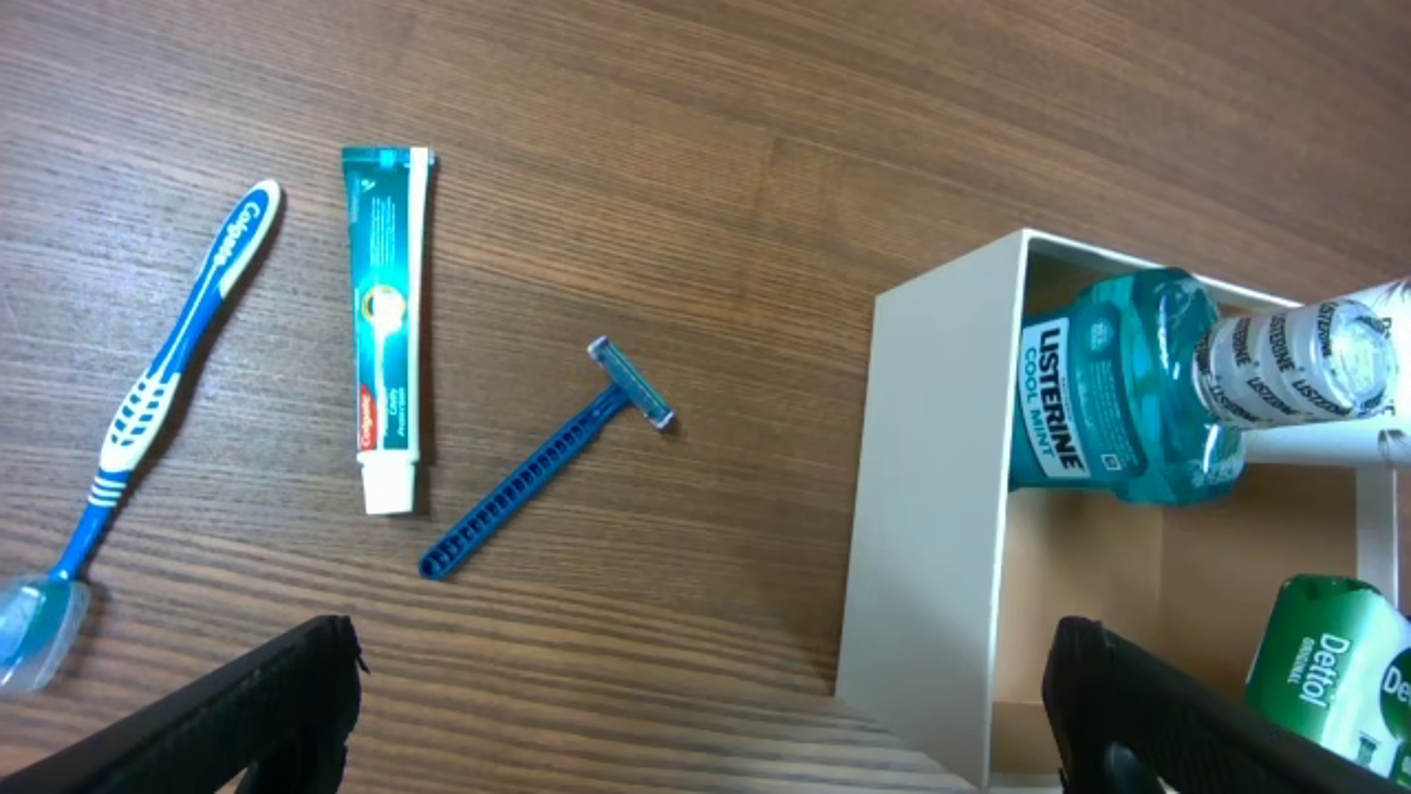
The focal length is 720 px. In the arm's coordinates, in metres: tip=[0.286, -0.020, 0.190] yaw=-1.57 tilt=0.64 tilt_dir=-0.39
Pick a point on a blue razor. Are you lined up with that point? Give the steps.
Blue razor: pixel (629, 393)
Spot straight below the gripper: (566, 545)
Offset right in the image ≈ 0.022 m
Offset up in the image ≈ 0.061 m
Image right, in the arm's axes = (cos(yaw), sin(yaw)) = (cos(-1.57), sin(-1.57)) = (0.001, -1.000)
Image up, in the arm's axes = (-sin(yaw), cos(yaw)) = (1.000, 0.001)
Move = offset right · image right + offset up · image up = 0.022 · (0.001, -1.000) + 0.061 · (1.000, 0.001) = (0.061, -0.022) m
Target = tip + move = (0.286, -0.020) + (0.061, -0.022) = (0.347, -0.042) m
Length of the move = √(0.061² + (-0.022)²) = 0.065 m
Lined up (within 0.02 m)? 0.065 ≥ 0.02, so no
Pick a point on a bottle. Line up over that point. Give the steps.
Bottle: pixel (1154, 378)
Spot straight below the gripper: (566, 545)
Offset right in the image ≈ 0.164 m
Offset up in the image ≈ 0.057 m
Image right, in the arm's axes = (cos(yaw), sin(yaw)) = (cos(-1.57), sin(-1.57)) = (0.001, -1.000)
Image up, in the arm's axes = (-sin(yaw), cos(yaw)) = (1.000, 0.001)
Move = offset right · image right + offset up · image up = 0.164 · (0.001, -1.000) + 0.057 · (1.000, 0.001) = (0.057, -0.164) m
Target = tip + move = (0.286, -0.020) + (0.057, -0.164) = (0.343, -0.184) m
Length of the move = √(0.057² + (-0.164)²) = 0.174 m
Lined up to begin with (within 0.02 m)? 0.174 ≥ 0.02, so no
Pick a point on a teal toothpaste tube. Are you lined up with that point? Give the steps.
Teal toothpaste tube: pixel (384, 168)
Spot straight below the gripper: (566, 545)
Offset right in the image ≈ -0.076 m
Offset up in the image ≈ 0.146 m
Image right, in the arm's axes = (cos(yaw), sin(yaw)) = (cos(-1.57), sin(-1.57)) = (0.001, -1.000)
Image up, in the arm's axes = (-sin(yaw), cos(yaw)) = (1.000, 0.001)
Move = offset right · image right + offset up · image up = -0.076 · (0.001, -1.000) + 0.146 · (1.000, 0.001) = (0.146, 0.076) m
Target = tip + move = (0.286, -0.020) + (0.146, 0.076) = (0.432, 0.056) m
Length of the move = √(0.146² + 0.076²) = 0.165 m
Lined up (within 0.02 m)? 0.165 ≥ 0.02, so no
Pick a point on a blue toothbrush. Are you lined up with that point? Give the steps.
Blue toothbrush: pixel (40, 596)
Spot straight below the gripper: (566, 545)
Offset right in the image ≈ -0.168 m
Offset up in the image ≈ -0.013 m
Image right, in the arm's axes = (cos(yaw), sin(yaw)) = (cos(-1.57), sin(-1.57)) = (0.001, -1.000)
Image up, in the arm's axes = (-sin(yaw), cos(yaw)) = (1.000, 0.001)
Move = offset right · image right + offset up · image up = -0.168 · (0.001, -1.000) + (-0.013) · (1.000, 0.001) = (-0.013, 0.168) m
Target = tip + move = (0.286, -0.020) + (-0.013, 0.168) = (0.273, 0.148) m
Length of the move = √((-0.013)² + 0.168²) = 0.169 m
Lined up (within 0.02 m)? 0.169 ≥ 0.02, so no
